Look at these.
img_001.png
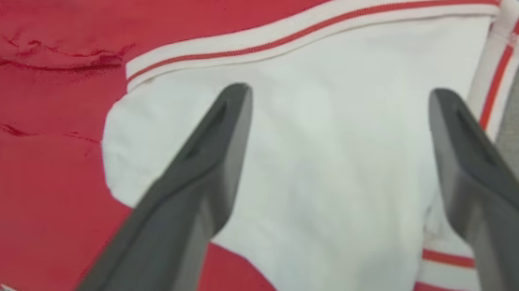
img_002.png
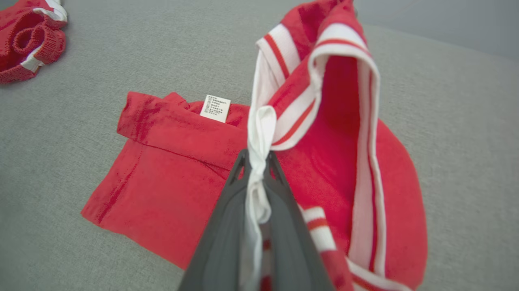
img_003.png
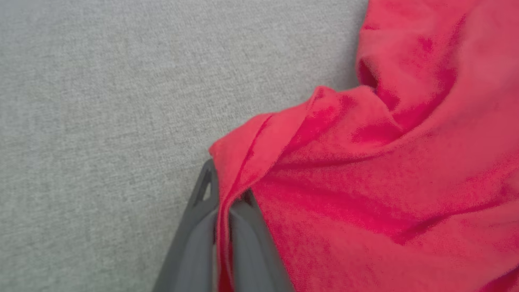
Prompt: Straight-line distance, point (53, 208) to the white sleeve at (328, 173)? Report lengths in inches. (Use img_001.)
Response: They're about 5.2 inches apart.

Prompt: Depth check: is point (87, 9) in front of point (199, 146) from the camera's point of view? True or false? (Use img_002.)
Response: false

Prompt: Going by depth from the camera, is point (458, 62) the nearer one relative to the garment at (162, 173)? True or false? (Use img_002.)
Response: false

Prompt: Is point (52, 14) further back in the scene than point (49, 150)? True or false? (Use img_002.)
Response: true

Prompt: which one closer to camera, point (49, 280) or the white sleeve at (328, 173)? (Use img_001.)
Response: The white sleeve at (328, 173) is nearer the lens.

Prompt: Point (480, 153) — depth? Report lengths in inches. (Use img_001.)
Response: Its depth is about 3.2 inches.

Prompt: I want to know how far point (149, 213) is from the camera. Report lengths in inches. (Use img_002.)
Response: It's 6.9 inches away.

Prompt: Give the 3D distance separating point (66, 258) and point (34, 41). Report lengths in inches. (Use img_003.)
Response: Best guess: 5.4 inches.

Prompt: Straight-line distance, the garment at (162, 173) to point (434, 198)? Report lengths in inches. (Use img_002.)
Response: I get 9.8 inches.

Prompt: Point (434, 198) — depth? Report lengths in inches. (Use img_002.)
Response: I'd estimate 6.8 inches.

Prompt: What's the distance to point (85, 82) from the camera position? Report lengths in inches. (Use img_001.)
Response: That's 9.7 inches.

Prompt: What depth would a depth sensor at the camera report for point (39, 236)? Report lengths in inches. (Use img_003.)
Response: Around 3.9 inches.

